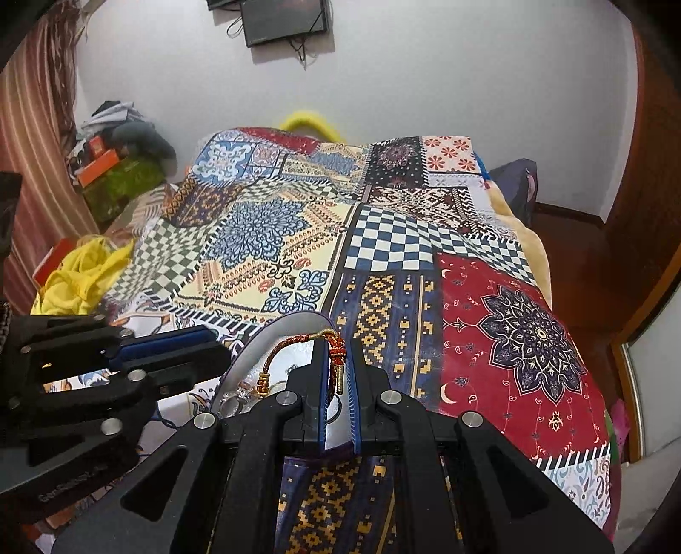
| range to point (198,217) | 17.5in |
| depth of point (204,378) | 4.1in |
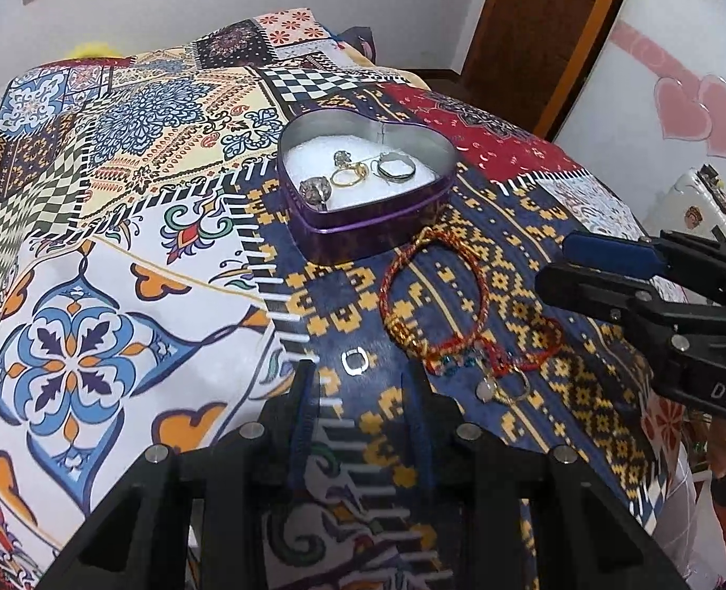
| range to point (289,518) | 3.1in |
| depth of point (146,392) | 3.7in |
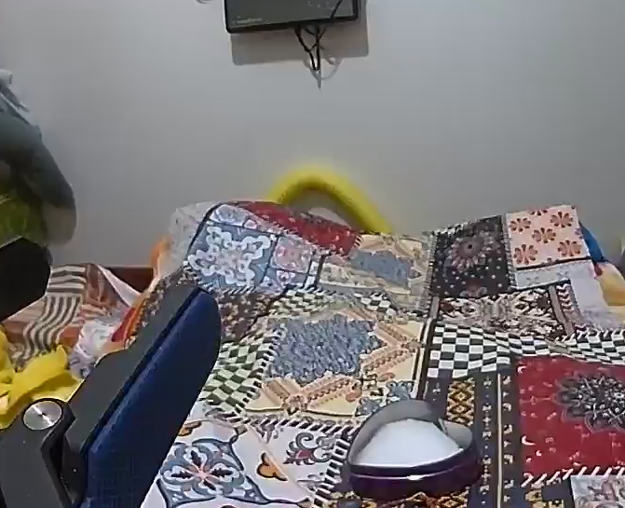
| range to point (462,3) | 58.0in |
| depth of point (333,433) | 20.5in |
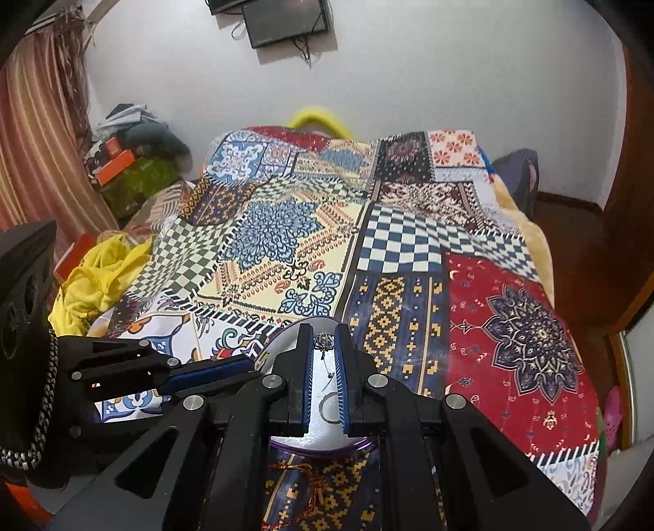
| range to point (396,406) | 2.6in |
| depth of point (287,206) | 13.2in |
